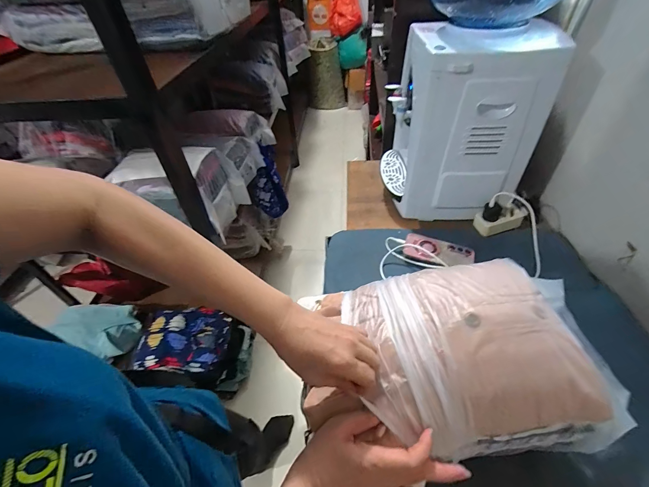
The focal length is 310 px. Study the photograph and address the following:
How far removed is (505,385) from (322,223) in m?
2.203

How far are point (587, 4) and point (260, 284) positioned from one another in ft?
3.151

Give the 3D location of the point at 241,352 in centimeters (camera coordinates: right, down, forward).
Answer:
(-35.0, 45.7, 129.4)

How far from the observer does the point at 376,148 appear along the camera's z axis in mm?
1842

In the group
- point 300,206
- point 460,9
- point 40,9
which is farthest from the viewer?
point 300,206

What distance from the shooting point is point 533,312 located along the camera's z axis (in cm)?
38.8

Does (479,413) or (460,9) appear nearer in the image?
(479,413)

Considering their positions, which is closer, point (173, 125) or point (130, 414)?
point (130, 414)

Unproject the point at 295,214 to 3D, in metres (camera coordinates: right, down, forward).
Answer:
(-0.240, -0.238, 2.486)

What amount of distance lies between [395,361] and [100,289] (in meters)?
1.550

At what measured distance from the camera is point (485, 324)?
372 mm

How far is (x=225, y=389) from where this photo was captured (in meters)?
1.239

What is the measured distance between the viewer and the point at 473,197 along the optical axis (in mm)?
797

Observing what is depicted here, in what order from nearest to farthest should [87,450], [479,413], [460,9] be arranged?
[87,450] → [479,413] → [460,9]

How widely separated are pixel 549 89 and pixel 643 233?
33.1 cm

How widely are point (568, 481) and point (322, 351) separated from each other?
1.307ft

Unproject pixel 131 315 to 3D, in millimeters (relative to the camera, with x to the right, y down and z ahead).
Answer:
(-808, 301, 1282)

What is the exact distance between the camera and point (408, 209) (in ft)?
2.797

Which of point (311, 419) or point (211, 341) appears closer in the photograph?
point (311, 419)

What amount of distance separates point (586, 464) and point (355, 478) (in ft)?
1.143

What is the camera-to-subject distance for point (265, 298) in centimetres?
32.4

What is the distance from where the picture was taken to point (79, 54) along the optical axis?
3.611 ft

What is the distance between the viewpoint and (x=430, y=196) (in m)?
0.801
